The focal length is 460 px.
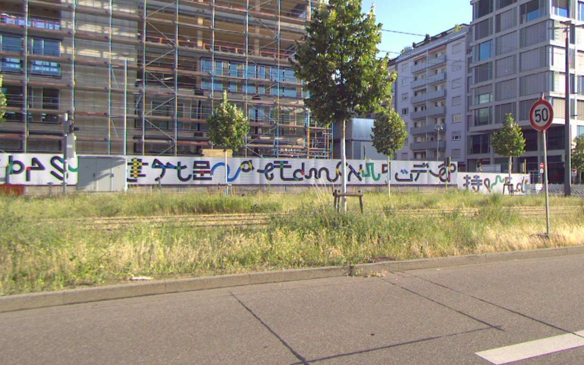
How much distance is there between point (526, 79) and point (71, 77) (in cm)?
5104

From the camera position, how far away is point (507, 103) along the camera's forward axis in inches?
2354

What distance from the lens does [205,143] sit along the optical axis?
145ft

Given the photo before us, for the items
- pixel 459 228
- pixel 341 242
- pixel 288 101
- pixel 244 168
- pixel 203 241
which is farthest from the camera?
pixel 288 101

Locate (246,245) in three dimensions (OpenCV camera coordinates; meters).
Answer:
(-0.67, 0.93, 7.32)

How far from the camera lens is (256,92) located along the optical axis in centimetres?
4578

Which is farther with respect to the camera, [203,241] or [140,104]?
[140,104]

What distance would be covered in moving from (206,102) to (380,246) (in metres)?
38.6

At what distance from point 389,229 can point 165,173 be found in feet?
98.0

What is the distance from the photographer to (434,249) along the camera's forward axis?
302 inches

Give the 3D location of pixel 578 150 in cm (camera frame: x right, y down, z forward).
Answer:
(3289, -348, 4954)

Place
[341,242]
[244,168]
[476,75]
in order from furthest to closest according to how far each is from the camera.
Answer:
[476,75], [244,168], [341,242]

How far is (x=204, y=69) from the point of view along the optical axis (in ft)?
139

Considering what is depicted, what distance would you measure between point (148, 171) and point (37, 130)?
1098 centimetres

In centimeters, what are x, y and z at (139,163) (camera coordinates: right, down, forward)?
(-1105, -136, 3563)

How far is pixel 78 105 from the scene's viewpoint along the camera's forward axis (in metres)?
40.9

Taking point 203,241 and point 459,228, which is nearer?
point 203,241

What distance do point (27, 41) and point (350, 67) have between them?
124 ft

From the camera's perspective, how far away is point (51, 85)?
4026cm

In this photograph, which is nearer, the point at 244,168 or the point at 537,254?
the point at 537,254

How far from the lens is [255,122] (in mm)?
45612

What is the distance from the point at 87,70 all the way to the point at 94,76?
0.67 m

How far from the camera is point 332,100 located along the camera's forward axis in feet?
32.0
